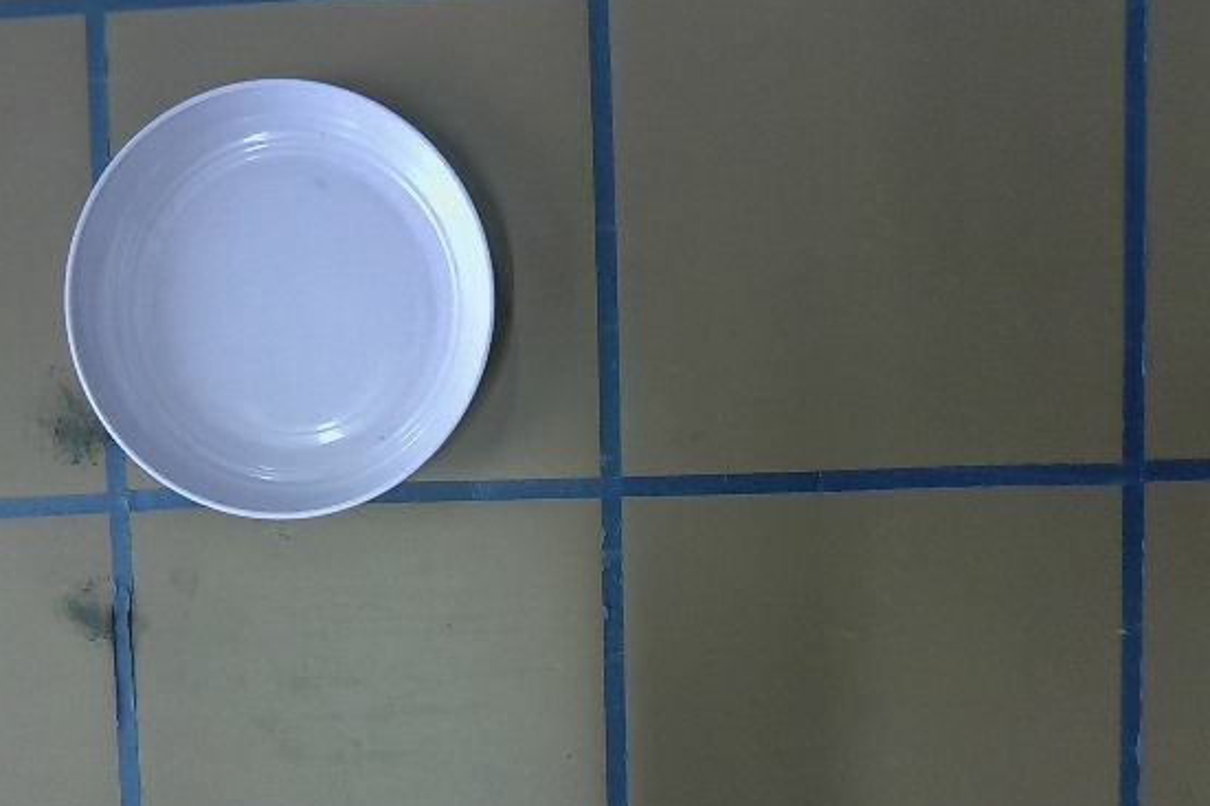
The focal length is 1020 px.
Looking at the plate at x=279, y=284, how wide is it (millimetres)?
approximately 197 mm

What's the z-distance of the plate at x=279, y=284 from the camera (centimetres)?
approximately 48.4 cm

